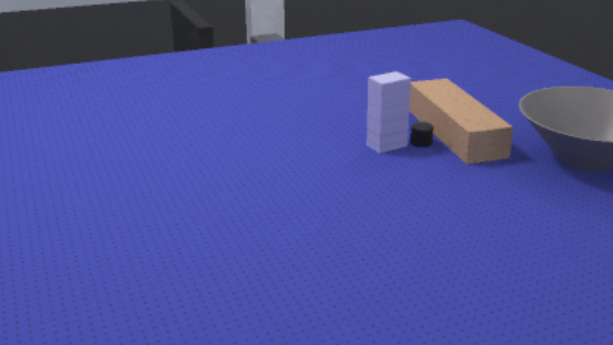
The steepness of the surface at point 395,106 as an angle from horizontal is 90 deg.
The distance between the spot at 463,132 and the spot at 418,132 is 60 mm.
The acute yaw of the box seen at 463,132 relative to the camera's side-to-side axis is 75 deg.
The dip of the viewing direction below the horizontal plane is 27 deg.
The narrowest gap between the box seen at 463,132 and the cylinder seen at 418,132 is 12 mm.
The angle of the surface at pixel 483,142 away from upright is 0 deg.
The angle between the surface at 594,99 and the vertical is 41 deg.
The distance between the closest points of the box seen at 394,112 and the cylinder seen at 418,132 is 7 mm.
